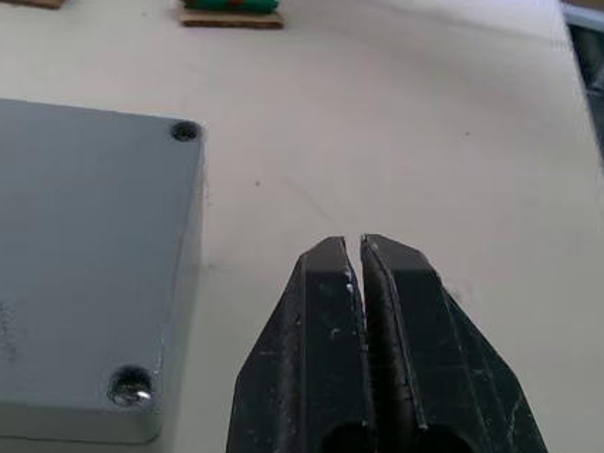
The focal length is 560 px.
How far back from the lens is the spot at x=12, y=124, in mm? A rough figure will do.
Approximately 135 millimetres
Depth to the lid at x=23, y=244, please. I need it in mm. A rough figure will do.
Approximately 114 millimetres
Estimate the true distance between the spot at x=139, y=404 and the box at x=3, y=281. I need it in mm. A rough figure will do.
Approximately 36 millimetres
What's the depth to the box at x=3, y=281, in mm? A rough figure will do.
Approximately 108 millimetres
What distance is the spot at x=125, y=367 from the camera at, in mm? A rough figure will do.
Approximately 102 millimetres
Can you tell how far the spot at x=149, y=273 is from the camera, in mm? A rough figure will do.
Approximately 115 millimetres
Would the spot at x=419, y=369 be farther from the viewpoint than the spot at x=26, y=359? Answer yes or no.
No
